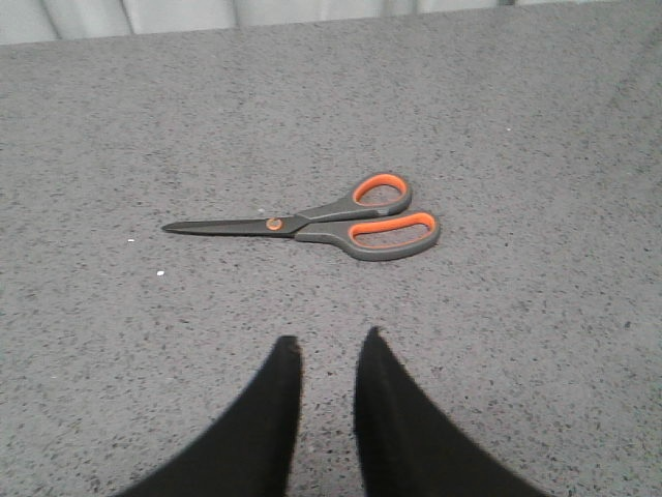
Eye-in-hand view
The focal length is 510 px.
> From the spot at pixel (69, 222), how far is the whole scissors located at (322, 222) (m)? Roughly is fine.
It's about 0.18 metres.
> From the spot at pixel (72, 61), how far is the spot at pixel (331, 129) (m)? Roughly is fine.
It's about 0.26 metres.
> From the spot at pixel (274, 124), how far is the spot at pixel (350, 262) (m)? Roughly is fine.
It's about 0.16 metres.
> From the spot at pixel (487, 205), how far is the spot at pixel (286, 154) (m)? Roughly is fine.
It's about 0.17 metres.
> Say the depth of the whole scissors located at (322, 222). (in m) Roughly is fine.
I'd say 0.38 metres.
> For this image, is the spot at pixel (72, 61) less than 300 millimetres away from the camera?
nope
